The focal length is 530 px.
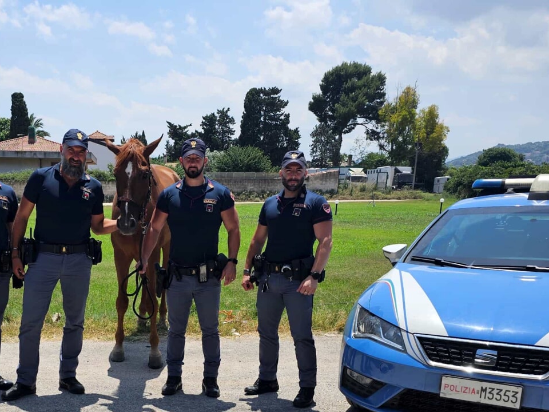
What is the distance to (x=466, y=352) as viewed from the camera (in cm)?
303

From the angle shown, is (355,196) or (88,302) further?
(355,196)

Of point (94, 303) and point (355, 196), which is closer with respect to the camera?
point (94, 303)

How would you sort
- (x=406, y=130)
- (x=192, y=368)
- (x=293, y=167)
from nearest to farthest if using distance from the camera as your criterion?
(x=293, y=167) → (x=192, y=368) → (x=406, y=130)

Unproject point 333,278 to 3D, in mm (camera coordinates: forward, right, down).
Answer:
(10412, 1162, 1419)

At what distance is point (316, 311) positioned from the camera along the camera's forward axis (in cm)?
724

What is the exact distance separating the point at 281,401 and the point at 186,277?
129cm

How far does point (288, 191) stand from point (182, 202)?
2.98 ft

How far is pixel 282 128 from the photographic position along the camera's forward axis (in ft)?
249

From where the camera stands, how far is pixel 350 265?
12.4 metres

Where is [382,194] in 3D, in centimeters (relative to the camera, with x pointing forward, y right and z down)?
(5120, 1040, -113)

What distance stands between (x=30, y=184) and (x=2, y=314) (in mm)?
1204

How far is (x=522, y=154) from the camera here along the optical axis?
6974cm

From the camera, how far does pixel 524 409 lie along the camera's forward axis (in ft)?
9.44

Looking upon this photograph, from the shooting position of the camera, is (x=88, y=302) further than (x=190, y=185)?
Yes

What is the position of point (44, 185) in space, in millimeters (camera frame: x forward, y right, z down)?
(4504, -1951, -172)

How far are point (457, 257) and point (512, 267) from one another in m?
0.43

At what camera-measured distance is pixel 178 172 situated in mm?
49395

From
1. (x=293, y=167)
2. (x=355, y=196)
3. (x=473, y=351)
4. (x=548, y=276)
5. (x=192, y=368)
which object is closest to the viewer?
(x=473, y=351)

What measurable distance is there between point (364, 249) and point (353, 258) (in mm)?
1792

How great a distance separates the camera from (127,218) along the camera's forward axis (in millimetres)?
4917

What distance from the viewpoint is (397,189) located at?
58.7m

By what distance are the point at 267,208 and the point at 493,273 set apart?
1.85m
